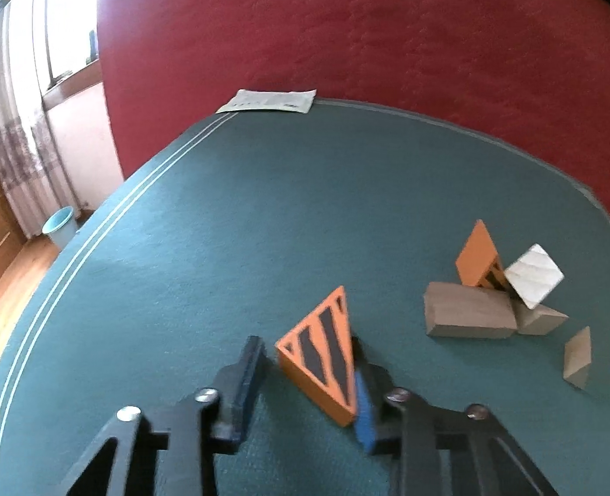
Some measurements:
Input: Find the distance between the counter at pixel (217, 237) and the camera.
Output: Approximately 7.1 inches.
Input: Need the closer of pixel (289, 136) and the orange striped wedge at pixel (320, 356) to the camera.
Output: That's the orange striped wedge at pixel (320, 356).
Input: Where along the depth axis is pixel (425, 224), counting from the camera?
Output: Somewhere near 7.7 inches.
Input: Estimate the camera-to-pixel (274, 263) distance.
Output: Roughly 6.4 inches.
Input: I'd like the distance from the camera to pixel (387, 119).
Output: That's 14.0 inches.
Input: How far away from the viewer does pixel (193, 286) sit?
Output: Estimated at 5.9 inches.
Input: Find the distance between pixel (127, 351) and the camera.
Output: Approximately 4.6 inches.
